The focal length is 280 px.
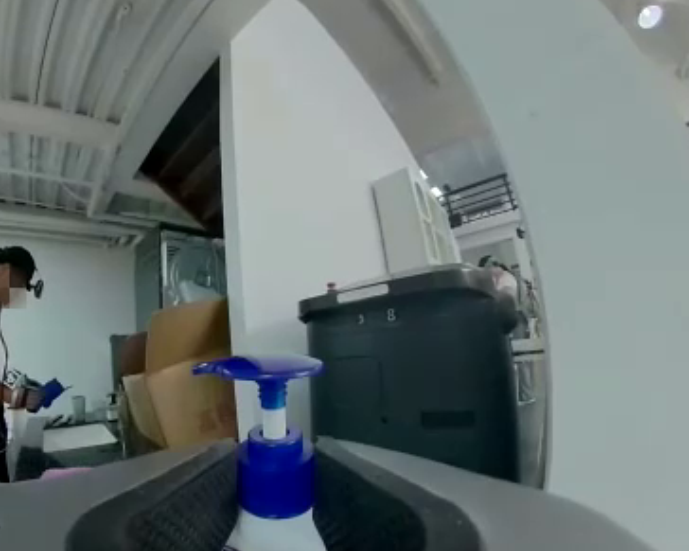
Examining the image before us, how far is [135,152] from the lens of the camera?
1.656m

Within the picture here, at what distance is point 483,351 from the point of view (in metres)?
0.614

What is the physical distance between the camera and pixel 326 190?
4.770ft

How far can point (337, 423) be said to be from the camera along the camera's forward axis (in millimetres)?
713

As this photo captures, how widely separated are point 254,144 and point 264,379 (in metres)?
1.195

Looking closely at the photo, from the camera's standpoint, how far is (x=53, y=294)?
2025 millimetres

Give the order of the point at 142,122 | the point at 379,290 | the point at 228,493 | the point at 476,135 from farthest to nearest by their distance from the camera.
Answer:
the point at 476,135 → the point at 142,122 → the point at 379,290 → the point at 228,493

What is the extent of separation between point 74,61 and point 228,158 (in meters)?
1.368

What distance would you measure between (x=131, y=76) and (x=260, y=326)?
181.2 centimetres

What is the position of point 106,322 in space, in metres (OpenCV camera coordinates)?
(-2.628, 0.507, 2.466)

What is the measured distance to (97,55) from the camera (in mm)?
1056

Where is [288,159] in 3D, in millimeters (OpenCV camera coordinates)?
(-237, -530, 1249)

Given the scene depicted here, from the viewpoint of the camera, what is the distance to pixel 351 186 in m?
1.701

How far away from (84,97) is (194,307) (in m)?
1.859

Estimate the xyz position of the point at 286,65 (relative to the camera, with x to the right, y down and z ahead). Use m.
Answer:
(-0.281, -1.256, 1.489)

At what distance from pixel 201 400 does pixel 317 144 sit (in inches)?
53.98

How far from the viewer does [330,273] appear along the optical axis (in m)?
1.296

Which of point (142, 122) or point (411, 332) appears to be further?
point (142, 122)

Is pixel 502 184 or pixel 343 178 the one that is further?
pixel 502 184

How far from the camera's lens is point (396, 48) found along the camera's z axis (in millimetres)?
3915

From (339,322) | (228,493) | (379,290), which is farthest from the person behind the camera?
(339,322)

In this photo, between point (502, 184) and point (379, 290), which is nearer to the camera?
point (379, 290)

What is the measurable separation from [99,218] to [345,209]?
2.466 meters
